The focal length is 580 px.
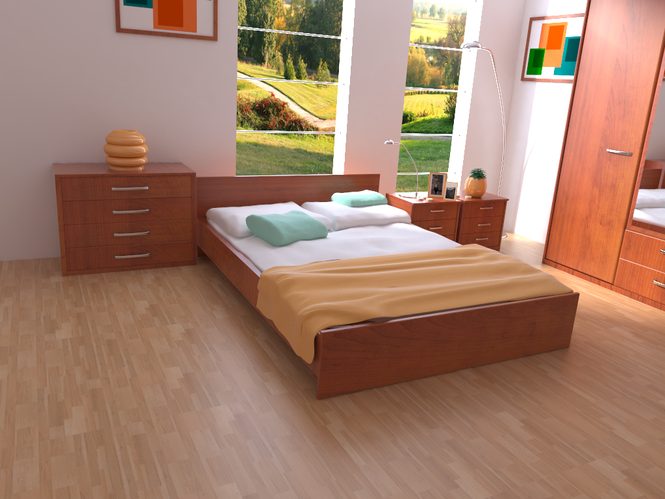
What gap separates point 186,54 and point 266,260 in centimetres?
169

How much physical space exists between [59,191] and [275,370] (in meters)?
1.78

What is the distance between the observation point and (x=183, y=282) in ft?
11.5

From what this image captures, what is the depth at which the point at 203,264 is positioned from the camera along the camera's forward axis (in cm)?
385

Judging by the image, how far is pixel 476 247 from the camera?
11.2 ft

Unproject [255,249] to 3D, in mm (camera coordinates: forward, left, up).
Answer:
(3207, 429, 2)

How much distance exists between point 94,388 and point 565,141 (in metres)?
3.45

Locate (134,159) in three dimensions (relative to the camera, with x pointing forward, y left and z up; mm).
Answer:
(3553, 1220, 555)

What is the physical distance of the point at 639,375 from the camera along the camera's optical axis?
2698 mm

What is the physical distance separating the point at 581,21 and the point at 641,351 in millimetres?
2746

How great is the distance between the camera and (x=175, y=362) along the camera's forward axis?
255 centimetres

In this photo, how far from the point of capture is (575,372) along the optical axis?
269cm

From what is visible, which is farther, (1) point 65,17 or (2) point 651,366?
(1) point 65,17

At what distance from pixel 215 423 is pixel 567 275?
9.66 feet

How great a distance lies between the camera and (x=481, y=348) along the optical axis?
266cm

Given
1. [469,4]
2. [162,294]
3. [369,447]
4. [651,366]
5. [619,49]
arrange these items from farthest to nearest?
[469,4], [619,49], [162,294], [651,366], [369,447]

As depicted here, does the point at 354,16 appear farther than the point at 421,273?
Yes

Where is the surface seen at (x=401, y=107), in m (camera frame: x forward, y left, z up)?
(4.68, -0.56, 1.15)

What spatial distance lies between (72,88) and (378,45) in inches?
87.4

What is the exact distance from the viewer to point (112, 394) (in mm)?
2269

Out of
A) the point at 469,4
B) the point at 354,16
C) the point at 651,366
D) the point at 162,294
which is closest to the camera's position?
the point at 651,366

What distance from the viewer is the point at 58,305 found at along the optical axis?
3059 millimetres

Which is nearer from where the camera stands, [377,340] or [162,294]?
[377,340]
